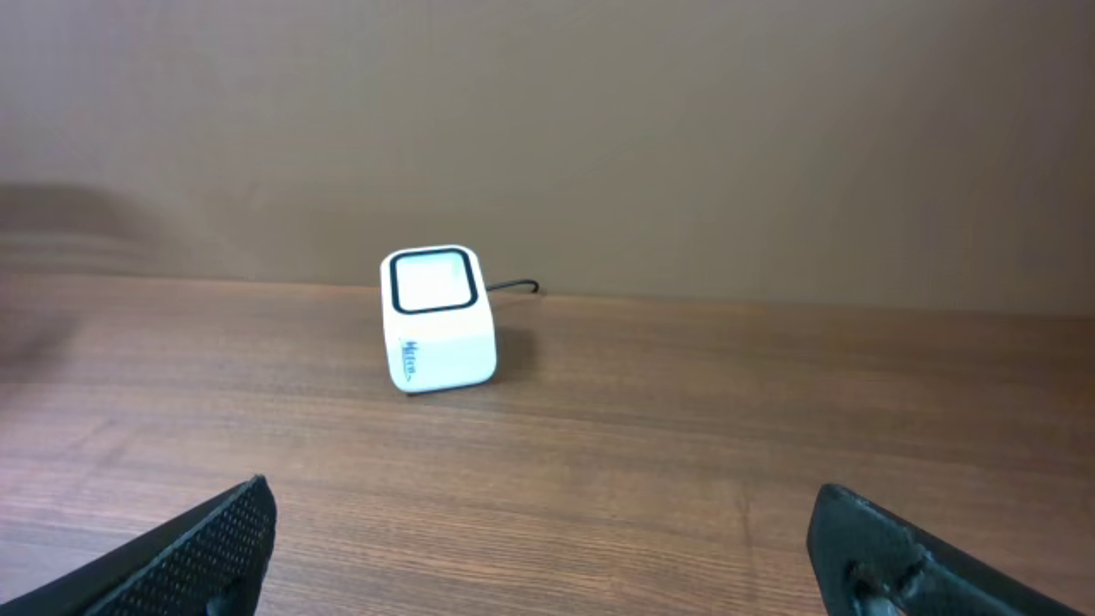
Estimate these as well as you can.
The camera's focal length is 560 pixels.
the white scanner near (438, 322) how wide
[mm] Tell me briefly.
Edge to edge, the white scanner near (438, 322) spans 88 mm.
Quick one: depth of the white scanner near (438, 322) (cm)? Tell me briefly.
Looking through the camera, the white scanner near (438, 322) is about 46.3 cm away.
